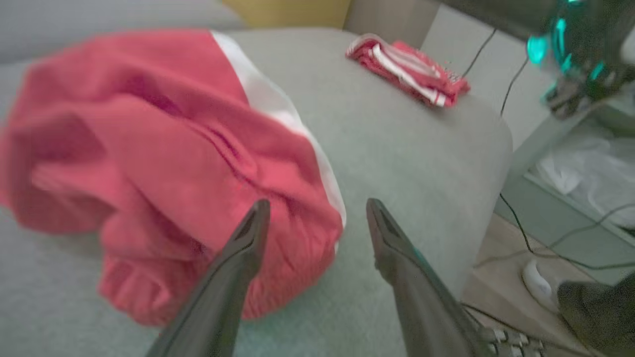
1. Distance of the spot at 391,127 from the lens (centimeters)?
~29.9cm
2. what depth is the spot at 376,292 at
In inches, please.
~6.7in
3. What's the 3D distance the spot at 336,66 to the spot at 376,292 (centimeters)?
~34.6cm
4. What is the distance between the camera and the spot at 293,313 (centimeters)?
~14.4cm
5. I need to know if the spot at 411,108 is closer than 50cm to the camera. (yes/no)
yes
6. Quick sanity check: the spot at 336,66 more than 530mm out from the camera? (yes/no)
no
